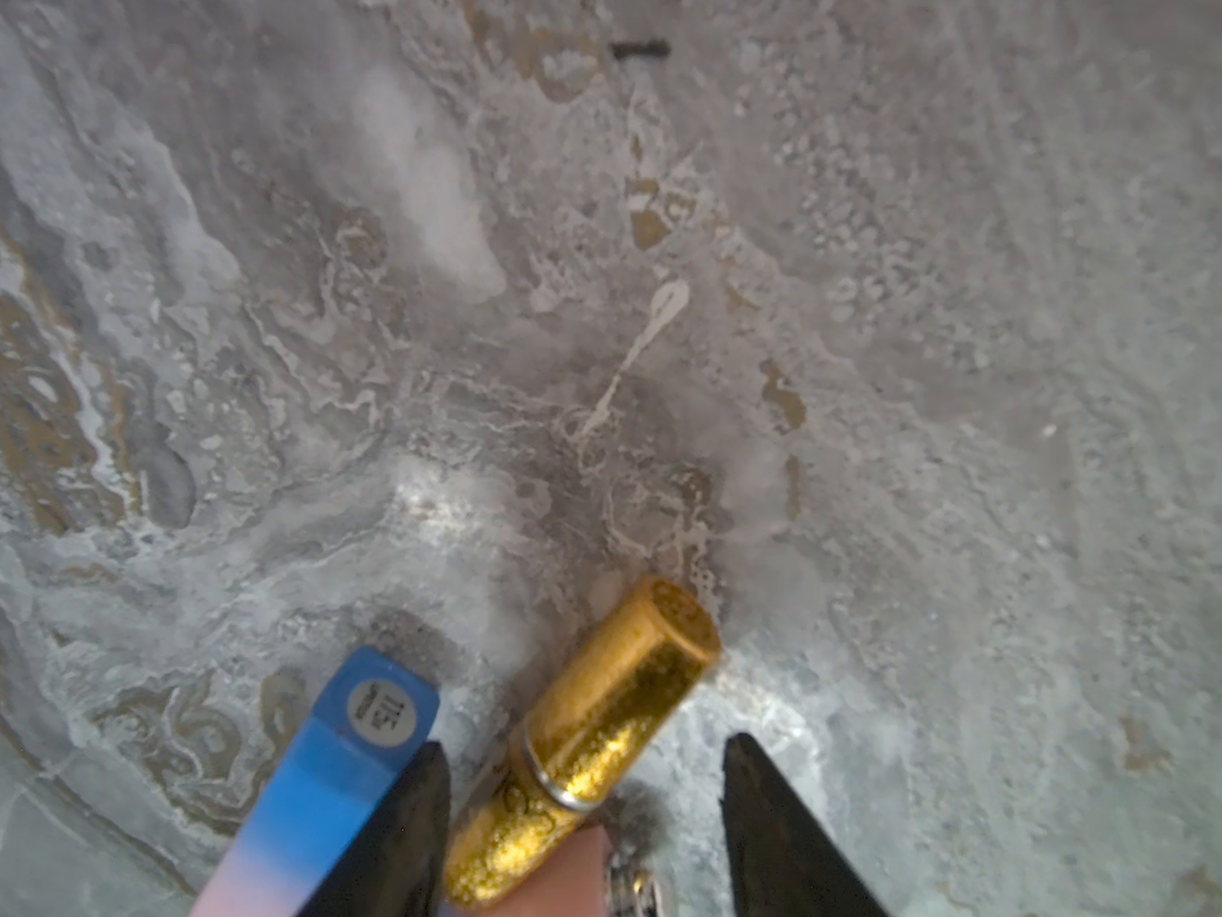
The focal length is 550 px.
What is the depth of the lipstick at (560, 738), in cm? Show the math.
Physical size ≈ 1.8 cm
Edge pixels: (529, 713), (616, 783)
Size in the image = √((616 − 529)² + (783 − 713)²) = 112 px
Distance from the camera = focal length × physical size / size in the image = 550 × 1.8 / 112 = 8.8 cm
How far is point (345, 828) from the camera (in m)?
0.09
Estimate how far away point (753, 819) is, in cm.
7.7
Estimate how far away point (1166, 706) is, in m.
0.10
